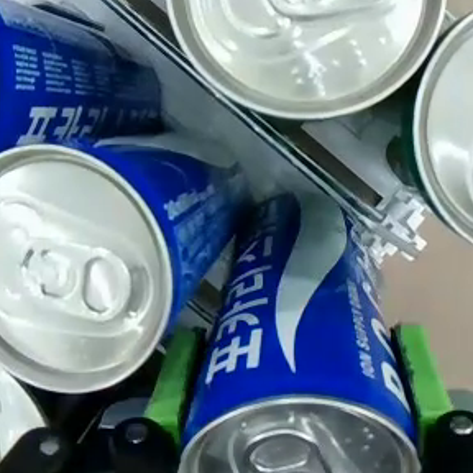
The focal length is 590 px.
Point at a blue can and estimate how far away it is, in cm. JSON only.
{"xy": [294, 388], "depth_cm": 10.0}
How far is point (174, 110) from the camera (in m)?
0.24
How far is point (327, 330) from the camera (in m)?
0.12
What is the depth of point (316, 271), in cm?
14.7
